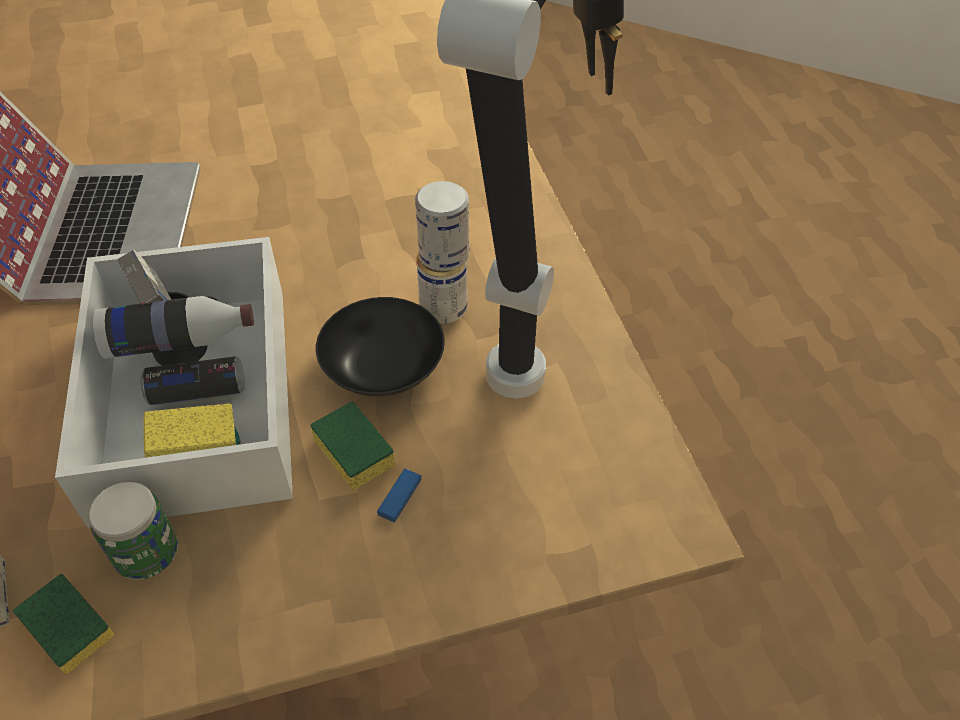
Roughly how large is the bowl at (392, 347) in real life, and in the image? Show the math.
Actual size ≈ 18.3 cm
Edges: (316, 347), (443, 347)
Size in pixels = 443 - 316 = 127 px
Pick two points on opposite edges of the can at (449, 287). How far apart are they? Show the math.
Actual size ≈ 7.1 cm
Edges: (418, 288), (466, 287)
Size in pixels = √((466 - 418)² + (288 - 287)²) = 48 px
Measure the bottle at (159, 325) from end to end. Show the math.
Actual size ≈ 20.5 cm
Edges: (94, 334), (252, 314)
Size in pixels = √((252 - 94)² + (334 - 314)²) = 159 px
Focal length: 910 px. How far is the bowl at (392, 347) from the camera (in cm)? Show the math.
Depth = focal length · actual size / size in pixels = 910 · 18.3 / 127 = 131.1 cm
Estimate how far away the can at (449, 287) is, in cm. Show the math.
Depth = focal length · actual size / size in pixels = 910 · 7.1 / 48 = 134.6 cm
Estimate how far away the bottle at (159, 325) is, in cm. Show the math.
Depth = focal length · actual size / size in pixels = 910 · 20.5 / 159 = 117.3 cm
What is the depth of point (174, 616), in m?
1.095
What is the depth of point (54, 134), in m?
1.707
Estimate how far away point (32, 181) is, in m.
1.517
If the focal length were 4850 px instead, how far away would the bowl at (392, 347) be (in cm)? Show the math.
Depth = focal length · actual size / size in pixels = 4850 · 18.3 / 127 = 698.9 cm
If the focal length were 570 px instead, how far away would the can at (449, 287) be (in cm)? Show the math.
Depth = focal length · actual size / size in pixels = 570 · 7.1 / 48 = 84.3 cm
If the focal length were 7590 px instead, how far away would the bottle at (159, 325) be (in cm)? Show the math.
Depth = focal length · actual size / size in pixels = 7590 · 20.5 / 159 = 978.6 cm
